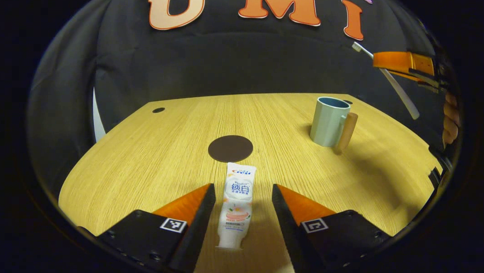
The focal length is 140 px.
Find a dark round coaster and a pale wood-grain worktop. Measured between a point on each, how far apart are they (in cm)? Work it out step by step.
Dark round coaster: pixel (229, 148), depth ≈ 30.2 cm
Pale wood-grain worktop: pixel (144, 156), depth ≈ 26.9 cm
Gap in the image plane ≈ 19.9 cm
Depth gap = 30.2 - 26.9 = 3.3 cm
Straight-line distance = √(gap in the image plane² + depth gap²) = √(19.9² + 3.3²) = 20.2 cm
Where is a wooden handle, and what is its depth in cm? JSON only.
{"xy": [347, 131], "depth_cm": 22.0}
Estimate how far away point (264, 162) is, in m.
0.26
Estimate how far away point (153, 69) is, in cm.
51.8
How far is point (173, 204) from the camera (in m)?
0.10
